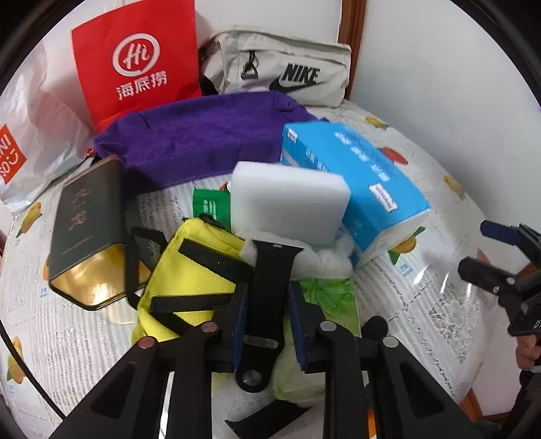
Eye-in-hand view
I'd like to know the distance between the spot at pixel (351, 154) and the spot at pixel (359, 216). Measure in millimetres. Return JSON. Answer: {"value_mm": 68}
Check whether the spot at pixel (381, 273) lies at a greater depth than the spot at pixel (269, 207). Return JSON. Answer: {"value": true}
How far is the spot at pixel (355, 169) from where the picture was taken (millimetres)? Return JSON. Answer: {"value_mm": 157}
